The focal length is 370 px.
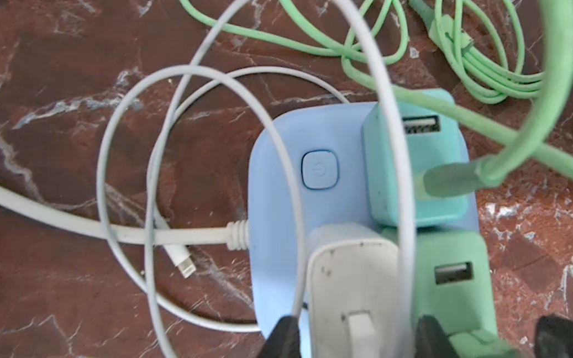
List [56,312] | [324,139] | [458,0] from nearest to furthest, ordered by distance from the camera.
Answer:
[324,139]
[458,0]
[56,312]

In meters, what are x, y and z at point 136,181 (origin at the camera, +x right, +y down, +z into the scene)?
(-0.068, -0.001, 0.196)

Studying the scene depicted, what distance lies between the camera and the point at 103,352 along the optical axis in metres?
0.194

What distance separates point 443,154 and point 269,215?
0.069 metres

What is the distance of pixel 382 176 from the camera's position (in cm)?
12.0

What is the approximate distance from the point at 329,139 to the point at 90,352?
0.139m

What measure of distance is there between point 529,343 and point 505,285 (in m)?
0.030

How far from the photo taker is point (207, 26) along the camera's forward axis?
196mm

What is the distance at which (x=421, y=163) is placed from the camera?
0.110 m

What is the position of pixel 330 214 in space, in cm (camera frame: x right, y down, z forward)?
(1.8, 1.2, 14.3)

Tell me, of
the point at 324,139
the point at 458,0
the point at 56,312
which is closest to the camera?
the point at 324,139

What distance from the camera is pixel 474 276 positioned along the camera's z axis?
4.28 inches

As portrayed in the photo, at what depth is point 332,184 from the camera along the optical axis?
0.143 metres

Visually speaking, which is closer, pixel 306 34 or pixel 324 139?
pixel 324 139

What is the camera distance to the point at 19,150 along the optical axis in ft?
0.649

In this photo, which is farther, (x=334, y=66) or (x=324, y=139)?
(x=334, y=66)

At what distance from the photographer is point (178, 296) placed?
0.193 meters

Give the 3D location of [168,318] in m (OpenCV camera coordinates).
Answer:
(-0.051, 0.058, 0.193)

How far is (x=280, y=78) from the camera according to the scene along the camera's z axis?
194mm

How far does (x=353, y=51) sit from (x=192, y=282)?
0.131m

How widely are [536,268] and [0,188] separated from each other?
0.856 ft

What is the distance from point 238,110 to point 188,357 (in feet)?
0.356

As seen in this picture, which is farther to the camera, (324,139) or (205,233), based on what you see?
(205,233)
